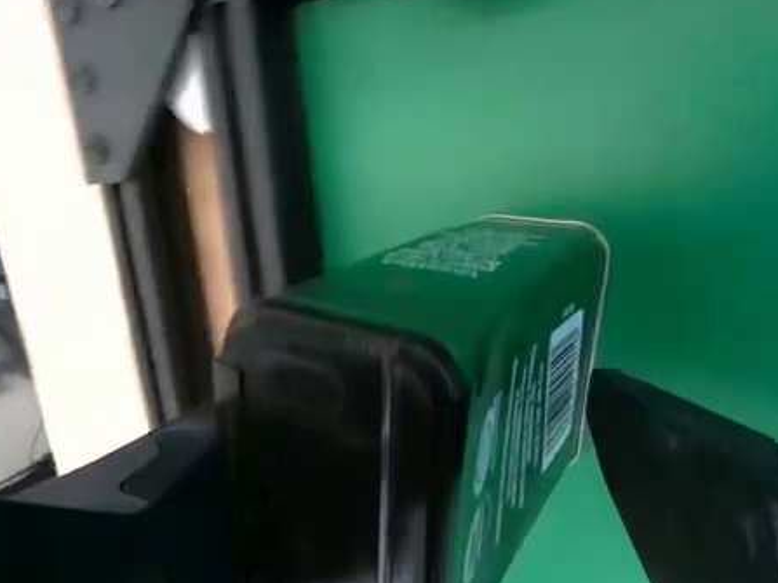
(1) Please give the horizontal and the vertical move that line up the jaws with the green tin near (484,388). In millimetres, please. A rough figure will do. Write numbers in words.
Solution: Right by three millimetres / up by twenty-two millimetres
(2) Estimate how far from the lens the green tin near (484,388) is. In millimetres, please. A rough figure will do. Write numbers in words.
Solution: Sixty-seven millimetres
